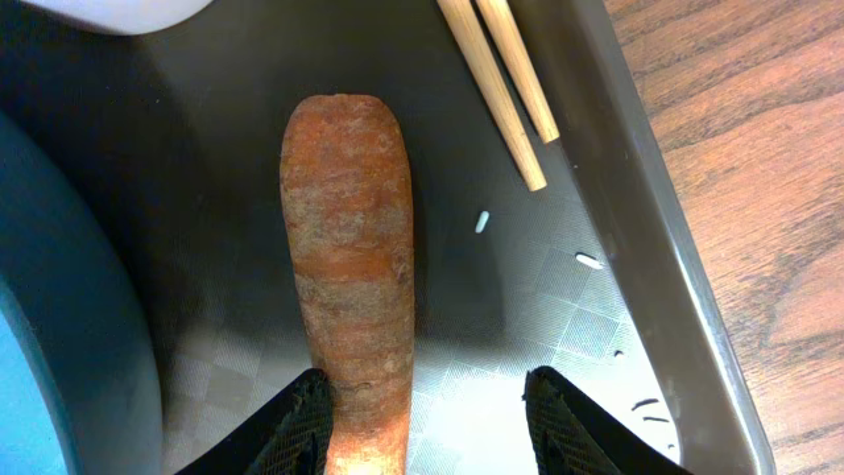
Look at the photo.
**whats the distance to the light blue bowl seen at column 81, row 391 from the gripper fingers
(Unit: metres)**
0.062

